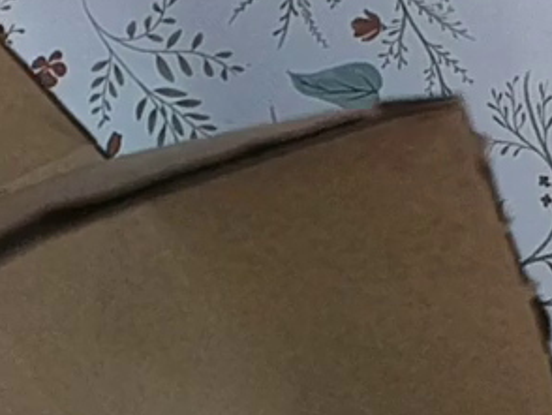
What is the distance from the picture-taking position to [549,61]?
0.703ft

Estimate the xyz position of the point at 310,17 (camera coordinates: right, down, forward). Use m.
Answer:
(0.013, -0.071, 0.234)

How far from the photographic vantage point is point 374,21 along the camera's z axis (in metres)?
0.229

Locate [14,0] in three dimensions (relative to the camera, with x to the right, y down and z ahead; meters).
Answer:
(-0.116, -0.095, 0.263)

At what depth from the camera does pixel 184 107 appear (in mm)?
239

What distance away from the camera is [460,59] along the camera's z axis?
0.221m

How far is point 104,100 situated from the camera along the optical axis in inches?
9.70

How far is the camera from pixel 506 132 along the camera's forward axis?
214 millimetres

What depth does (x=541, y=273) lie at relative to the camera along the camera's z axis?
206 millimetres

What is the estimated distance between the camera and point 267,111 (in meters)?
0.232

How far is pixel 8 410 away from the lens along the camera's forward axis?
0.598 feet
